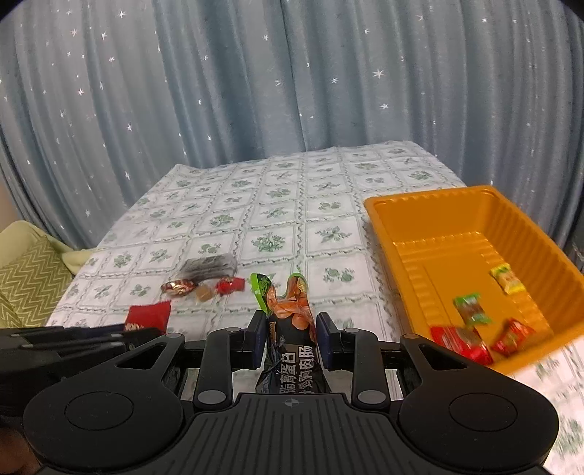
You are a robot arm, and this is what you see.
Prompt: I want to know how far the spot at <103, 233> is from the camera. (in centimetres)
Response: The spot at <103, 233> sits about 105.1 centimetres away.

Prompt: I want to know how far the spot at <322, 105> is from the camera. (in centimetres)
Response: The spot at <322, 105> sits about 73.5 centimetres away.

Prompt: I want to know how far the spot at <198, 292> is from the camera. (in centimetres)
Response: The spot at <198, 292> sits about 35.1 centimetres away.

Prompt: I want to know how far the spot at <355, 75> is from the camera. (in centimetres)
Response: The spot at <355, 75> sits about 67.2 centimetres away.

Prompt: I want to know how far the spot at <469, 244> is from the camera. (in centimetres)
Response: The spot at <469, 244> sits about 33.0 centimetres away.

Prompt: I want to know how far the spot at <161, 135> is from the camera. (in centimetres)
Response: The spot at <161, 135> sits about 78.4 centimetres away.

